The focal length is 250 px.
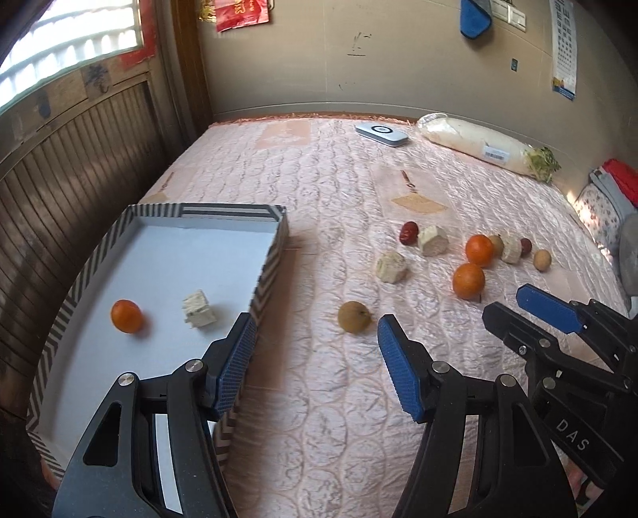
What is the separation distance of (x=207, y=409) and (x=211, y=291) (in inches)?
6.29

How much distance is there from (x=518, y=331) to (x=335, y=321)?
0.13 metres

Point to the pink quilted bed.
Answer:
(319,179)

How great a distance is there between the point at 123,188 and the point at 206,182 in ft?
0.84

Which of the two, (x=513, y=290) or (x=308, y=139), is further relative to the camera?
(x=308, y=139)

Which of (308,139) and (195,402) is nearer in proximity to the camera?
(195,402)

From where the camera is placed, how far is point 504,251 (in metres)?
0.22

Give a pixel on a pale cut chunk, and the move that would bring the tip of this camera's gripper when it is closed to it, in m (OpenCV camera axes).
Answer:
(199, 309), offset (-0.087, 0.001, 0.036)

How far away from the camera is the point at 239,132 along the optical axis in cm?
46.8

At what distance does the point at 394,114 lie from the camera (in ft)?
2.14

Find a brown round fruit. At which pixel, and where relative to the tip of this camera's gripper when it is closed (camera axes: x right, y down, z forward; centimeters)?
[353, 316], offset (2.7, 0.5, 4.2)

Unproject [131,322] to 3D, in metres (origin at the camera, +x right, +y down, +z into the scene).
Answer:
(-0.161, 0.054, 0.166)

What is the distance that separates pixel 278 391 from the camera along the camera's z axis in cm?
15.4

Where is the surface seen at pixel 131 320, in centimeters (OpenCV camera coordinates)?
(-16.1, 5.3, 16.6)

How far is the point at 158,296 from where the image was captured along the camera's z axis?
0.671 ft

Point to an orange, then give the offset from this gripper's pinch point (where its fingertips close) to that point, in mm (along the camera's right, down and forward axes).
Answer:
[127, 315], offset (-163, 13, 33)

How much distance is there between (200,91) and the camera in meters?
0.56

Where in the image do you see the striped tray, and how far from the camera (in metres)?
[275, 235], 0.201 metres

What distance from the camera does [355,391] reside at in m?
0.15

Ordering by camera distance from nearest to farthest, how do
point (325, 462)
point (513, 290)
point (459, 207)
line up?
point (325, 462)
point (513, 290)
point (459, 207)

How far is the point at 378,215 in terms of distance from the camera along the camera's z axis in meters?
0.27

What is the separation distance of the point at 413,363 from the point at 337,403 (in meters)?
0.10

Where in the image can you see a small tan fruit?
[542,259]
